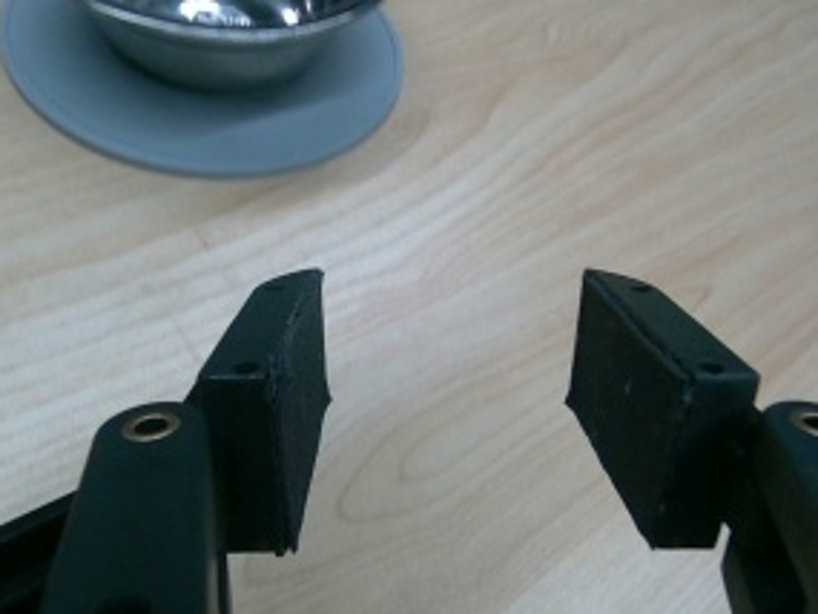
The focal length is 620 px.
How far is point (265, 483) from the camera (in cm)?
8.3
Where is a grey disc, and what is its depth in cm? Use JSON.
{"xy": [274, 130], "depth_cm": 24.0}
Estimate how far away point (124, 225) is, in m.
0.21
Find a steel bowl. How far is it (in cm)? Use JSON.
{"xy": [210, 44], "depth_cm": 21.2}
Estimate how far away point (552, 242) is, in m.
0.24
